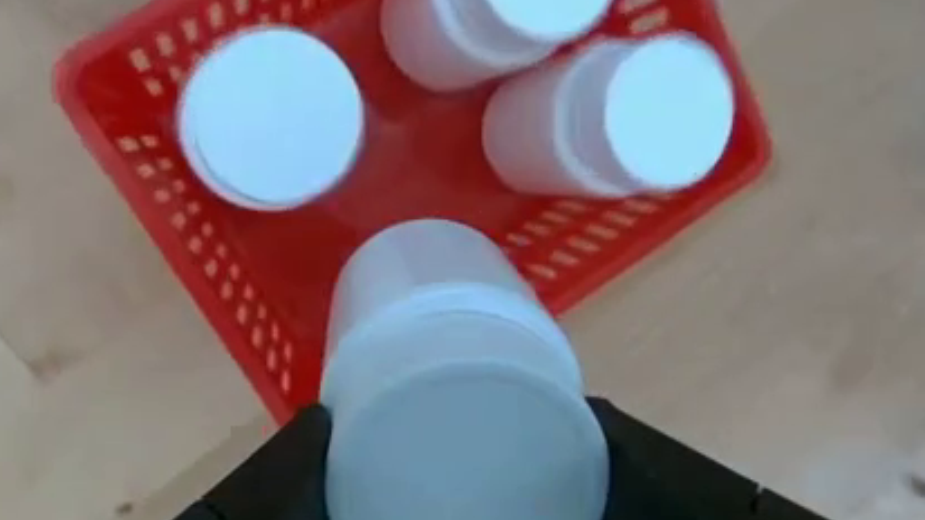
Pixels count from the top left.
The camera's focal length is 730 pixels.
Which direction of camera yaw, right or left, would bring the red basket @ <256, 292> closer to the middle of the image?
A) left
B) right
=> A
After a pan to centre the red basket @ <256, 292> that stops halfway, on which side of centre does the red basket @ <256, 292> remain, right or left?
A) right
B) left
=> B
